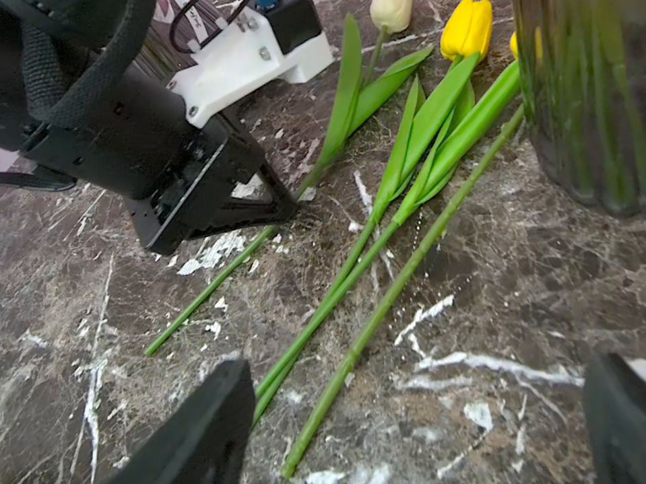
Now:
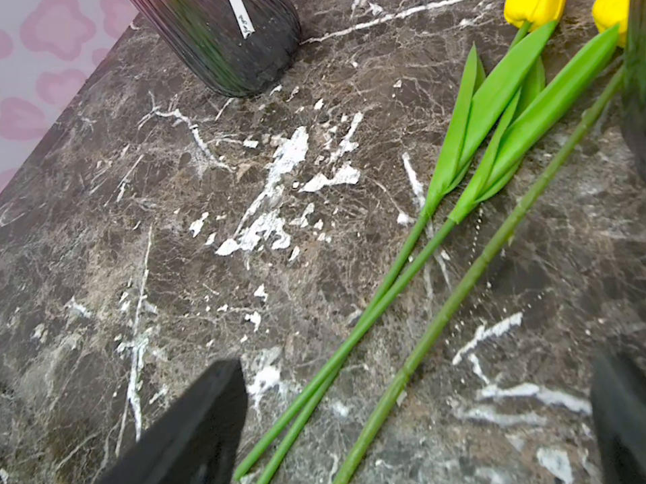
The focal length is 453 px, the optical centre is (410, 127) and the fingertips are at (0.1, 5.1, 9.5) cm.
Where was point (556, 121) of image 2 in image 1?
[481, 135]
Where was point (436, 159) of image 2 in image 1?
[383, 173]
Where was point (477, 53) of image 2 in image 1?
[419, 83]
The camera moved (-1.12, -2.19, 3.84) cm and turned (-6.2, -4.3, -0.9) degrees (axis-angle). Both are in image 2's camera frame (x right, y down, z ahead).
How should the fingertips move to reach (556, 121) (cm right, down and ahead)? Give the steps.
In image 1: (481, 135)
Lens distortion: small
With the camera's turn undone = (481, 135) rotated by (6.2, 4.3, 0.9) degrees = (517, 87)
Parallax in x = 517 − 556 = -39 px
Pixels from centre = 517 − 410 = 107 px
Depth = (focal length × move right − pixels from centre × move ahead) ÷ parallax = (453 × (-1.12) − 107 × 3.84) ÷ (-39) = (-507.36 − 410.88) ÷ (-39) = -918.24 ÷ (-39) = 23.5 cm
Right of the camera = (x − centre x) × depth ÷ focal length = (556 − 410) × 23.5 ÷ 453 = 7.6 cm
Down from the camera = (y − centre y) × depth ÷ focal length = (121 − 127) × 23.5 ÷ 453 = -0.3 cm
Offset = (right, down, depth) − fingertips = (7.6, -0.3, 23.5) − (0.1, 5.1, 9.5) = (7.5, -5.4, 14.0) cm
Between the fingers? no
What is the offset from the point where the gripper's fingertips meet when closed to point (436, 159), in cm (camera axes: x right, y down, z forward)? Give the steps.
In image 1: (383, 173)
Lens distortion: small
With the camera's turn undone = (383, 173) rotated by (6.2, 4.3, 0.9) degrees = (417, 124)
Parallax in y = 124 − 159 = -35 px
Pixels from centre = 124 − 127 = -3 px
Depth = (focal length × move down − pixels from centre × move ahead) ÷ parallax = (453 × (-2.19) − (-3) × 3.84) ÷ (-35) = (-992.07 − (-11.52)) ÷ (-35) = -980.55 ÷ (-35) = 28.0 cm
Right of the camera = (x − centre x) × depth ÷ focal length = (436 − 410) × 28.0 ÷ 453 = 1.6 cm
Down from the camera = (y − centre y) × depth ÷ focal length = (159 − 127) × 28.0 ÷ 453 = 2.0 cm
Offset = (right, down, depth) − fingertips = (1.6, 2.0, 28.0) − (0.1, 5.1, 9.5) = (1.5, -3.1, 18.5) cm
Between the fingers? no
